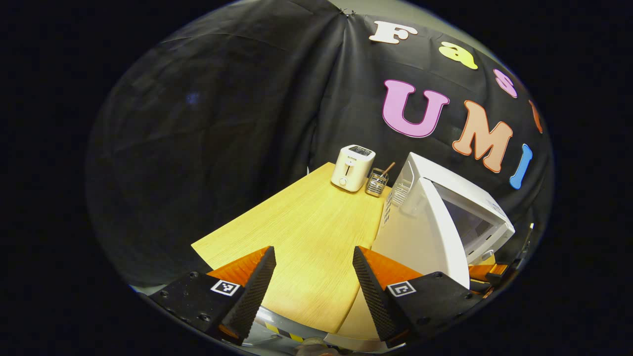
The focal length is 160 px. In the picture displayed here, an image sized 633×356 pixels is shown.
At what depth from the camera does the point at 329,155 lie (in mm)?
886

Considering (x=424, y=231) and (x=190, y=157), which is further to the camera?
(x=190, y=157)

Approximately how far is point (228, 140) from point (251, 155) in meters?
0.127

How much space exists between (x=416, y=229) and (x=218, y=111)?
0.546 metres

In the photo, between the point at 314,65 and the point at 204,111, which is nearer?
the point at 204,111

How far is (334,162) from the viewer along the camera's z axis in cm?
90.3

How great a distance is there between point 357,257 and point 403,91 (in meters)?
0.822

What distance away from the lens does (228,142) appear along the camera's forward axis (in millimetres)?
428

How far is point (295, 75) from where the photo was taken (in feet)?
1.743

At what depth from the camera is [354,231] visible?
0.426 meters

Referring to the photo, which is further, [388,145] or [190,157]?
[388,145]

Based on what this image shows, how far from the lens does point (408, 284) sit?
6.1 cm

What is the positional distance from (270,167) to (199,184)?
39.0cm

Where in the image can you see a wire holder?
[377,181]

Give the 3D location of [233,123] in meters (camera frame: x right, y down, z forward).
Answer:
(-0.259, -0.204, 0.409)

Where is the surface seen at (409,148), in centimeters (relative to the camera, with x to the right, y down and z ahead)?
(45.2, -18.9, 66.5)

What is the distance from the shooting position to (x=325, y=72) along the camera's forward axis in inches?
24.81

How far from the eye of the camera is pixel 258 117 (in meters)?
0.482

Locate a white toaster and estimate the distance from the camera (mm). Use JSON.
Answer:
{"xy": [351, 167], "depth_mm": 583}
